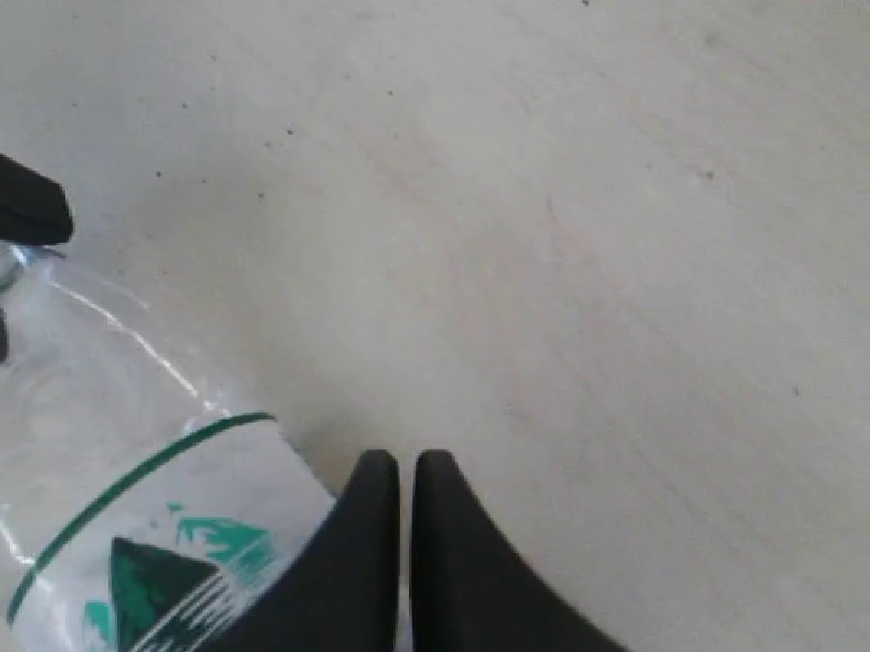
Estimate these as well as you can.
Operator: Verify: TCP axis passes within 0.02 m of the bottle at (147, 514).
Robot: No
